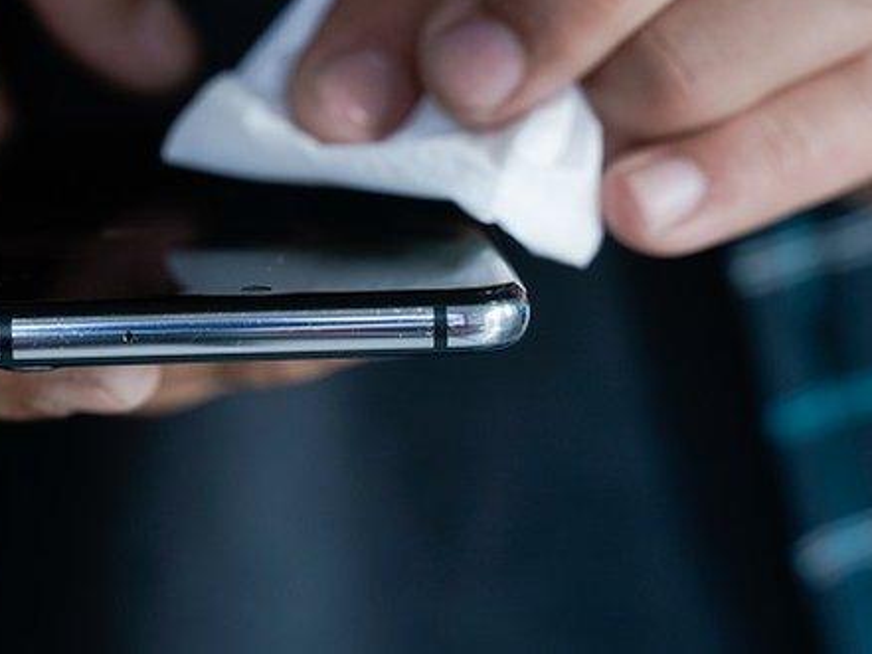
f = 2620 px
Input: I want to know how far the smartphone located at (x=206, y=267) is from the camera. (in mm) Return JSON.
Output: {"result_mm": 323}
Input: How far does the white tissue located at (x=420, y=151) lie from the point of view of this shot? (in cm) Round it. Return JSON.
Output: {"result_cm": 35}
